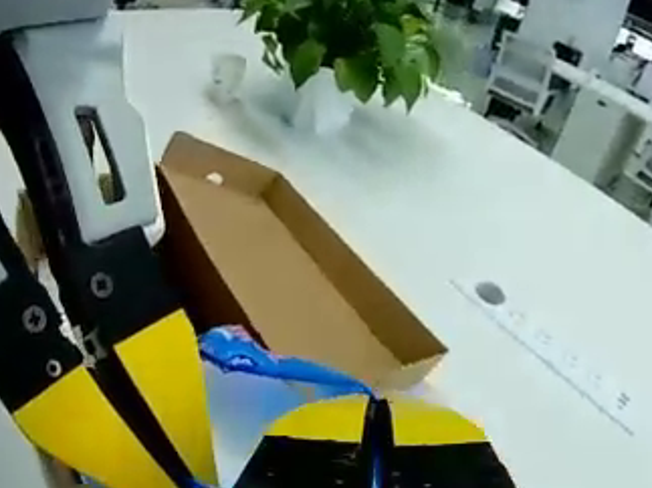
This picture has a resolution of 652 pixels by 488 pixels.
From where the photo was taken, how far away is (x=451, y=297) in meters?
0.48

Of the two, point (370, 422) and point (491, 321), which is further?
point (491, 321)

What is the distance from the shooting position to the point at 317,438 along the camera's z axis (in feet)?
0.28

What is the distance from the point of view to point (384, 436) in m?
0.10

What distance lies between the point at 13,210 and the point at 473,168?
30.32 inches

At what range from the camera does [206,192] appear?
1.406 ft

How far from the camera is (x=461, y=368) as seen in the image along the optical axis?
0.40 metres

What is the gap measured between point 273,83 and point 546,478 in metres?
0.91

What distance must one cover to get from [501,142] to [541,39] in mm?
4736

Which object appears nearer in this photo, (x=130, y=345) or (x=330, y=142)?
(x=130, y=345)

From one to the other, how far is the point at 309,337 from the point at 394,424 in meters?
0.24

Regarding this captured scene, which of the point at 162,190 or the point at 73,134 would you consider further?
the point at 162,190

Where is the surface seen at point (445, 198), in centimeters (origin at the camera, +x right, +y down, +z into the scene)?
(19.0, -7.1, 66.1)

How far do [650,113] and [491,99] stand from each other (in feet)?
4.37

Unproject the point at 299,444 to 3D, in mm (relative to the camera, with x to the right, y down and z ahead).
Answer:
(-6, 42, 83)

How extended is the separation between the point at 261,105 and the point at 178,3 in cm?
491.9

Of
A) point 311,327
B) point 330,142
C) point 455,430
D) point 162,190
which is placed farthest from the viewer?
point 330,142

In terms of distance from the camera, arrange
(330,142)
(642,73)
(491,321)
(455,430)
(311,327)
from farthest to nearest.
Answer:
(642,73), (330,142), (491,321), (311,327), (455,430)

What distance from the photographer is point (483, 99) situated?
328.2cm

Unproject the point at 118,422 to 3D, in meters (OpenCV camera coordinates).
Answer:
(-0.046, 0.039, 0.080)

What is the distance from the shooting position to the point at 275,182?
51.2 centimetres

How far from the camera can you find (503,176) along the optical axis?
0.78 meters

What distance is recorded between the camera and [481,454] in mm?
75
